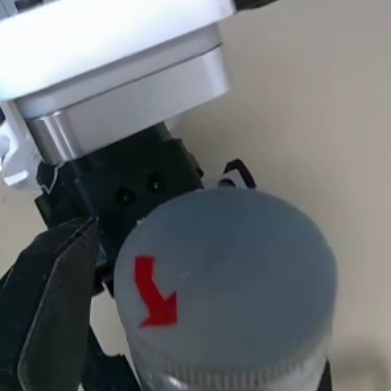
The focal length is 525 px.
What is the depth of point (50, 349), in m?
0.091
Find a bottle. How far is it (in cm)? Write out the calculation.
Pixel: (226, 292)
Edge pixels: (118, 309), (334, 309)
Apparent size = 334 - 118 = 216 px
Actual size ≈ 4.3 cm
Distance from the camera = focal length × actual size / apparent size = 525 × 4.3 / 216 = 10.5 cm
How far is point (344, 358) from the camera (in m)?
0.286
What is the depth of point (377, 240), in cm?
32.8
